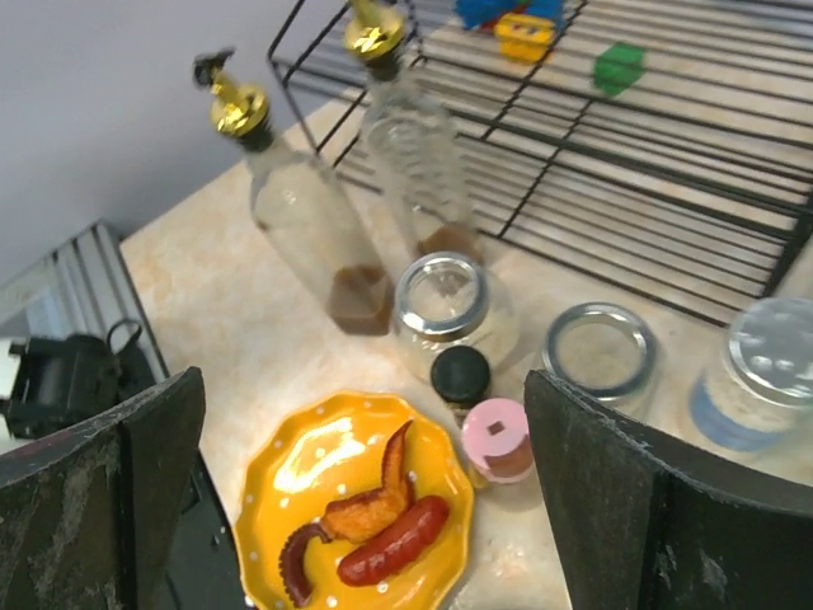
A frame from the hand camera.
1. Compare the pink lid @ [494, 425] and the yellow dotted plate @ [315, 464]: which one is farther from the gripper's fingertips?
The yellow dotted plate
2. If you compare how far the gold cap @ [240, 104] and the sausage @ [379, 559] are from the gripper's fingertips, which one is closer?
The gold cap
